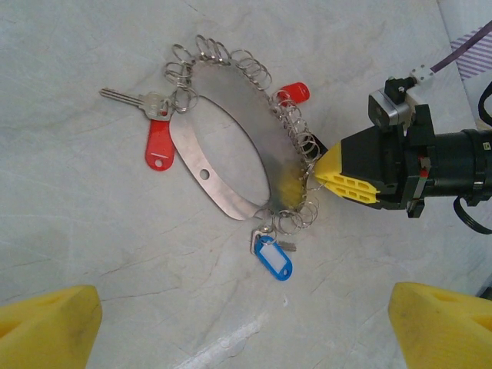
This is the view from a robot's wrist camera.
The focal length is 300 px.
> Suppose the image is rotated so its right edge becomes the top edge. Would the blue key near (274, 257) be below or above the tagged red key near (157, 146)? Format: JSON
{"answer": "above"}
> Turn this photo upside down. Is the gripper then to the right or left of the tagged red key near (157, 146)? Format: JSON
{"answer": "left"}
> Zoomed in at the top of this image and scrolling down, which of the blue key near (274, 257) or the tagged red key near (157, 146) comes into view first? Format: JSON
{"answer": "the tagged red key"}
